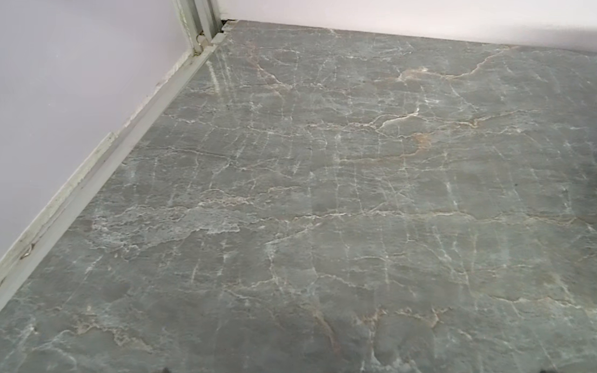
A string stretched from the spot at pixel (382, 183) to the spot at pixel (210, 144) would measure 13.8 cm.
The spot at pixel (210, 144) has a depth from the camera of 29.8 cm.
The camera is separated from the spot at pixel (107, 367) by 19.5 cm.
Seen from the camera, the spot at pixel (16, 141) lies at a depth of 28.8 cm.
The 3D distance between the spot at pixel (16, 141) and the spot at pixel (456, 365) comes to 32.0 cm.
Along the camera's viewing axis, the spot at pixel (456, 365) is 17.0 cm out.
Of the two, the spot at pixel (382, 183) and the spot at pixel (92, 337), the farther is the spot at pixel (382, 183).
